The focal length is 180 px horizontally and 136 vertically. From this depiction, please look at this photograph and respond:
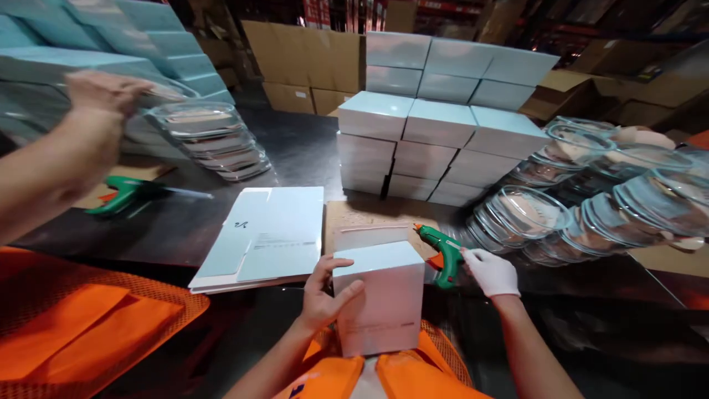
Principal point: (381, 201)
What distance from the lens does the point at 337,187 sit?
0.546 meters

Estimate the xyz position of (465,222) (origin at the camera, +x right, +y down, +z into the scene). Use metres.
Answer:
(0.243, 0.081, 0.507)

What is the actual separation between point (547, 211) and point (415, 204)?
0.309m

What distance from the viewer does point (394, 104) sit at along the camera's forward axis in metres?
0.334

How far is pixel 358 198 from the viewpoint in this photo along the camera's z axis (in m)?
0.546

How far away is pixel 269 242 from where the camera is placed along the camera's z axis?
1.096ft

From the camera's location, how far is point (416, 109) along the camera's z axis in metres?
0.332

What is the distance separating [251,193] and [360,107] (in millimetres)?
346

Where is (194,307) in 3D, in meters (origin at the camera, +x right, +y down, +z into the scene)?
(-0.453, 0.342, 0.427)

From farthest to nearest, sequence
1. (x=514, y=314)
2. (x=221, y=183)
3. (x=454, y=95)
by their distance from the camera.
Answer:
1. (x=221, y=183)
2. (x=454, y=95)
3. (x=514, y=314)

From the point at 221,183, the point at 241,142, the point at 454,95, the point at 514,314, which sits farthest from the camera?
the point at 221,183

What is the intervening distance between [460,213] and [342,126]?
1.394 feet

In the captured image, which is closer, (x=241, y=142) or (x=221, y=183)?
(x=241, y=142)

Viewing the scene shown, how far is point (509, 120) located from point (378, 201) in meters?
0.402

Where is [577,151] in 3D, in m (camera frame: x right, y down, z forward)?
(0.377, -0.125, 0.337)

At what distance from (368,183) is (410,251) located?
0.276 meters

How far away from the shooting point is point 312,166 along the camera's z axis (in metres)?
0.601

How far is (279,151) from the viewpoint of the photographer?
2.112 ft

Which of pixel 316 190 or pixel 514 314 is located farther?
pixel 316 190

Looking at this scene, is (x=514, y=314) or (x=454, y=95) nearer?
(x=514, y=314)

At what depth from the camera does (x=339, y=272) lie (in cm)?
25.5

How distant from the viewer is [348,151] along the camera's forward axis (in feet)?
1.304

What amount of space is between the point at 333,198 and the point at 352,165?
0.147 meters
